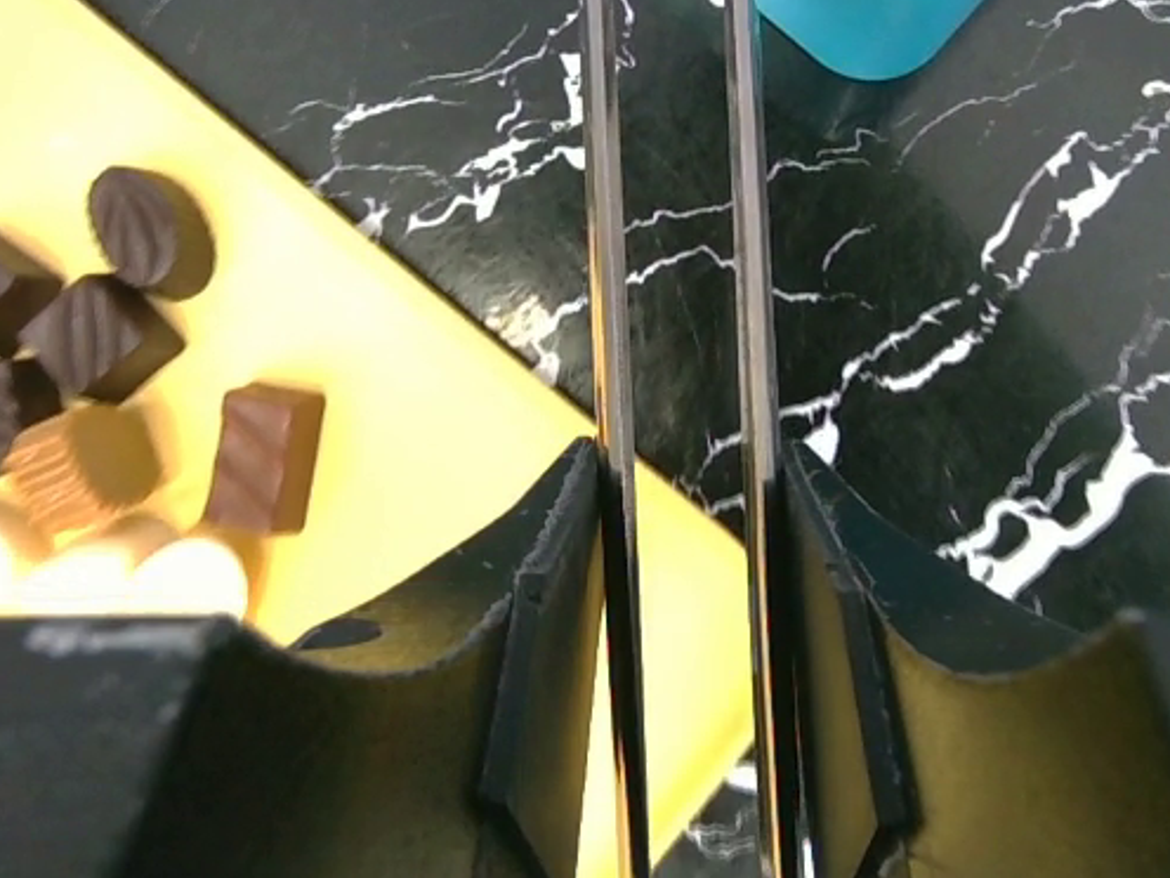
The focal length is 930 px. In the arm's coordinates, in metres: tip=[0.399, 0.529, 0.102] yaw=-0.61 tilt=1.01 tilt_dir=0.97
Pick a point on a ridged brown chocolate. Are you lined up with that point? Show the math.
Ridged brown chocolate: at (154, 237)
Where the gripper would land if lowered vertically: (697, 463)
Error right in the image: about -0.133 m
Error up in the image: about 0.056 m
Image right, in the arm's axes = (cos(yaw), sin(yaw)) = (cos(-0.61), sin(-0.61)) = (0.820, -0.573)
Image up, in the arm's axes = (-sin(yaw), cos(yaw)) = (0.573, 0.820)
Move = error right * image right + error up * image up = -0.133 * (0.820, -0.573) + 0.056 * (0.573, 0.820) = (-0.077, 0.122) m
Target = tip + move = (0.399, 0.529) + (-0.077, 0.122) = (0.322, 0.651) m
Distance to move = sqrt((-0.077)^2 + 0.122^2) = 0.144 m
Lined up (within 0.02 m)? 0.144 >= 0.02, so no
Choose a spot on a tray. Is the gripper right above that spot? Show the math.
Tray: at (442, 426)
Where the gripper would land if lowered vertically: (697, 463)
Error right in the image: about -0.064 m
Error up in the image: about 0.010 m
Image right, in the arm's axes = (cos(yaw), sin(yaw)) = (cos(-0.61), sin(-0.61)) = (0.820, -0.573)
Image up, in the arm's axes = (-sin(yaw), cos(yaw)) = (0.573, 0.820)
Move = error right * image right + error up * image up = -0.064 * (0.820, -0.573) + 0.010 * (0.573, 0.820) = (-0.047, 0.045) m
Target = tip + move = (0.399, 0.529) + (-0.047, 0.045) = (0.352, 0.574) m
Distance to move = sqrt((-0.047)^2 + 0.045^2) = 0.065 m
Lined up (within 0.02 m)? 0.065 >= 0.02, so no
